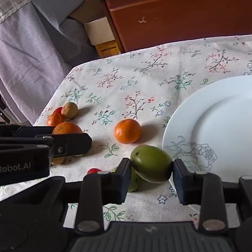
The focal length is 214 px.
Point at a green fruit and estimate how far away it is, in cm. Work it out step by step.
Location: (150, 163)
Edge pixels: (144, 180), (157, 147)
Size in the image = sqrt((157 - 144)^2 + (180 - 147)^2) = 35 px
Actual size ≈ 2.4 cm
Distance from the camera = focal length * actual size / size in the image = 214 * 2.4 / 35 = 14.7 cm
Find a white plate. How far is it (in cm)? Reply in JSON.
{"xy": [225, 104], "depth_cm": 25.9}
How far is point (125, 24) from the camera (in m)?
0.39
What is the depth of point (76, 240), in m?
0.05
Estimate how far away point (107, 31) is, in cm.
54.4
